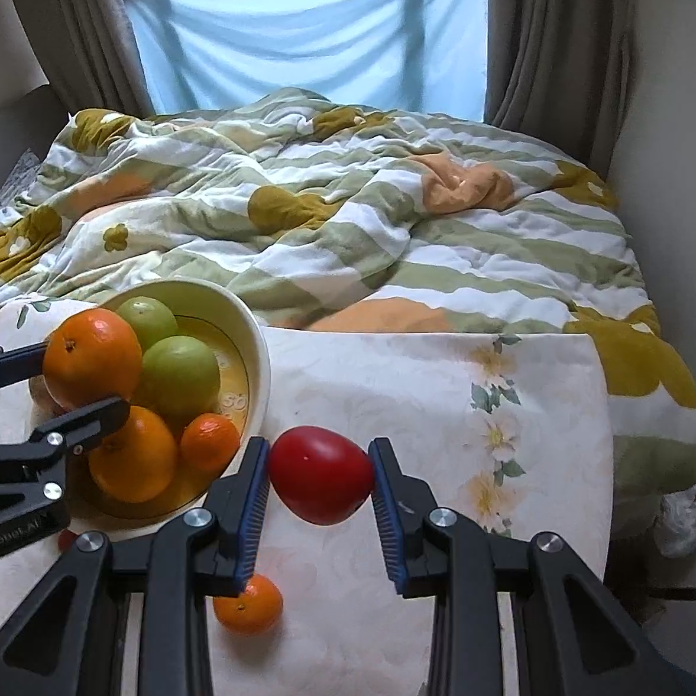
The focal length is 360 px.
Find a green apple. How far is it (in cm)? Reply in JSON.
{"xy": [180, 380], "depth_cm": 20.0}
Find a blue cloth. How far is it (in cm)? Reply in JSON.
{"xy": [427, 54], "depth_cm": 88.1}
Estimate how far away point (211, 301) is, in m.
0.261
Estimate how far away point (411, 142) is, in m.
0.726
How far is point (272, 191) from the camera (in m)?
0.606
